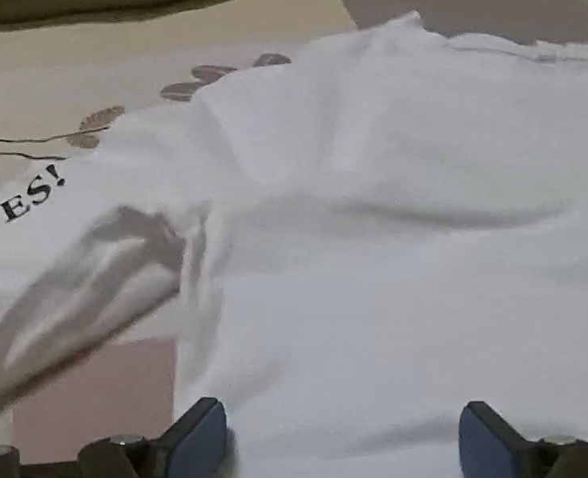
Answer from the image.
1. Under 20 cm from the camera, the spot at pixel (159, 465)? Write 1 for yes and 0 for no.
1
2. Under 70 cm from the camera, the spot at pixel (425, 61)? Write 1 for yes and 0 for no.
1
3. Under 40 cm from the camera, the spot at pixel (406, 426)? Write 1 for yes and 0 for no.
1
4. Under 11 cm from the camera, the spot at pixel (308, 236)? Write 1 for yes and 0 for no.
0
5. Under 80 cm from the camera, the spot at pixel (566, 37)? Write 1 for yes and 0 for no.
1
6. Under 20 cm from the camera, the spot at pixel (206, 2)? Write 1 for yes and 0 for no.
0
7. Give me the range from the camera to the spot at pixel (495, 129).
The spot at pixel (495, 129) sits about 28.3 cm away.
